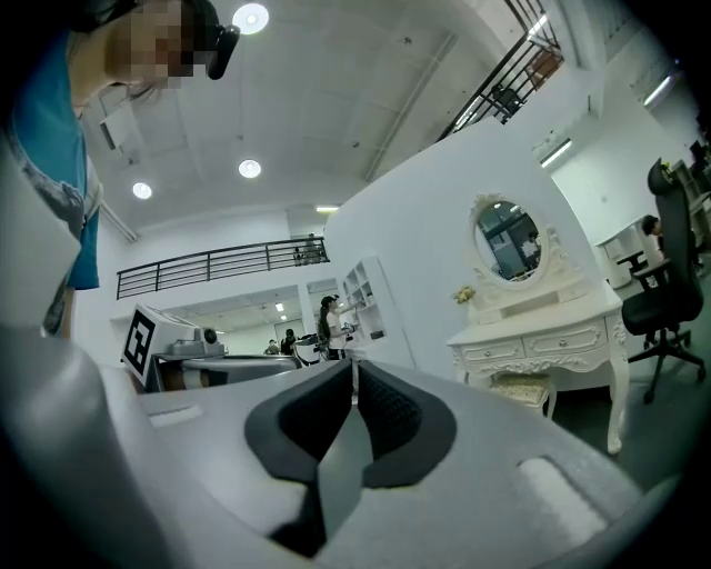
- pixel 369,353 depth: 1.9 metres.
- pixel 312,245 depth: 4.6 metres.
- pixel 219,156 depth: 3.0 metres.
